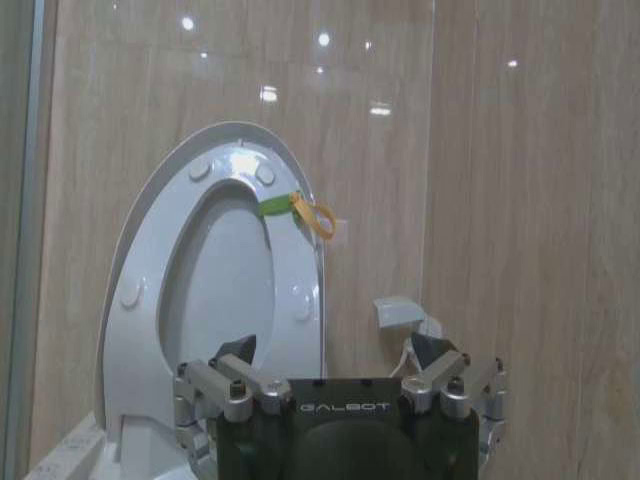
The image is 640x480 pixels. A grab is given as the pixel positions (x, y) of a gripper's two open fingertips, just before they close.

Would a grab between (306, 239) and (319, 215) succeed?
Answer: Yes

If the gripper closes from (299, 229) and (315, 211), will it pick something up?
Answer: Yes

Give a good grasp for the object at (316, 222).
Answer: [[298, 238], [320, 207]]

